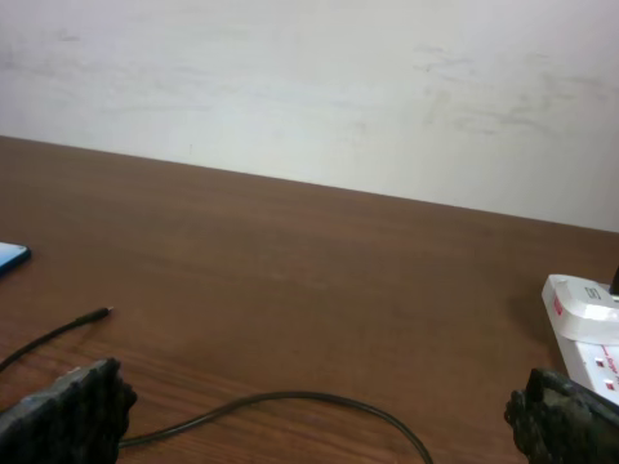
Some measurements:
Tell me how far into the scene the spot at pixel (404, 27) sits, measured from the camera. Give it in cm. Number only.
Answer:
51.8
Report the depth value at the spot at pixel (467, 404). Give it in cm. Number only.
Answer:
30.0
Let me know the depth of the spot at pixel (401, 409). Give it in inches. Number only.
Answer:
11.6
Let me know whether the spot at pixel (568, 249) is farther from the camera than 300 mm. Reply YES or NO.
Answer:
YES
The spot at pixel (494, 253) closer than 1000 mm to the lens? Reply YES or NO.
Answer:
YES
